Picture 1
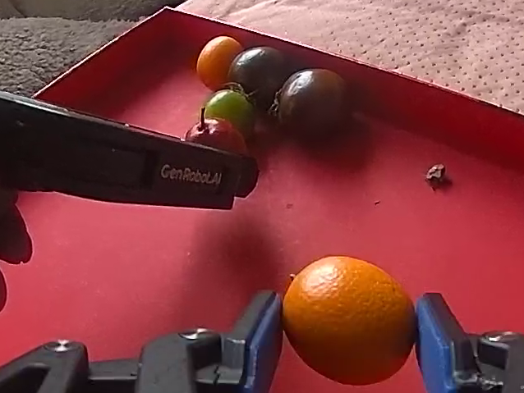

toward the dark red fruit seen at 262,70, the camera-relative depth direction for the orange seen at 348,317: farther
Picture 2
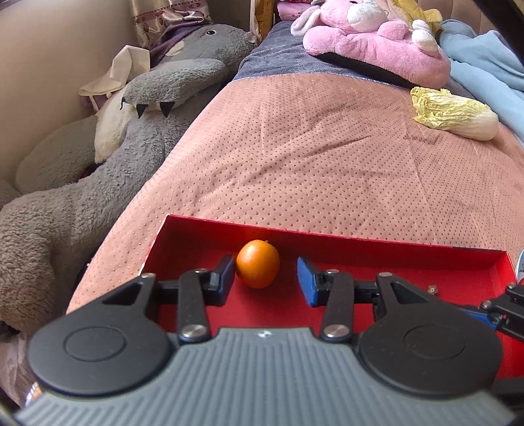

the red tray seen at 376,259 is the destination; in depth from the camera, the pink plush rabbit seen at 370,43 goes closer
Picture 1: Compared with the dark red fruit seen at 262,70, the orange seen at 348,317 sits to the right in the photo.
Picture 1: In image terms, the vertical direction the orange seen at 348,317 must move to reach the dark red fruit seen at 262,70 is up.
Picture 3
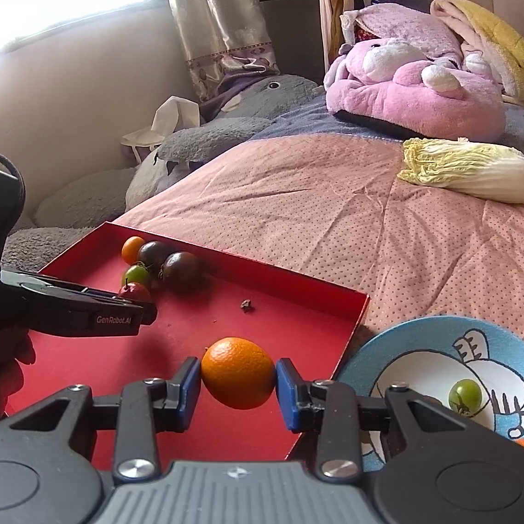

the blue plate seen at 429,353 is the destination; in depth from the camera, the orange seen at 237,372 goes farther
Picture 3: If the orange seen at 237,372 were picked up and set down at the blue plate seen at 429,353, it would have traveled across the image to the right.
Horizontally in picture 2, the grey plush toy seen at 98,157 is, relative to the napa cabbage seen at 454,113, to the left.
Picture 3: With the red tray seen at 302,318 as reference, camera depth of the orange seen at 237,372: closer.
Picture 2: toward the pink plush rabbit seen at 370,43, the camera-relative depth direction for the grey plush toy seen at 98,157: closer
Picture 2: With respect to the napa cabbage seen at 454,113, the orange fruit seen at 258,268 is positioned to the left in the frame.
